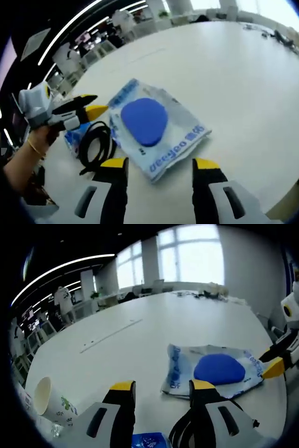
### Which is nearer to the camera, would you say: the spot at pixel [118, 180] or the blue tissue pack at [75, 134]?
The spot at pixel [118, 180], by the look of it.

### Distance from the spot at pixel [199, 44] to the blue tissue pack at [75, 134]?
Just about 0.513 metres.

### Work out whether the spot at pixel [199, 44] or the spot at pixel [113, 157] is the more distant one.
The spot at pixel [199, 44].

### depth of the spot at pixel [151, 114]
Estimated at 0.183 metres.

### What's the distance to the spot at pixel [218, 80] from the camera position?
Its depth is about 0.188 metres.

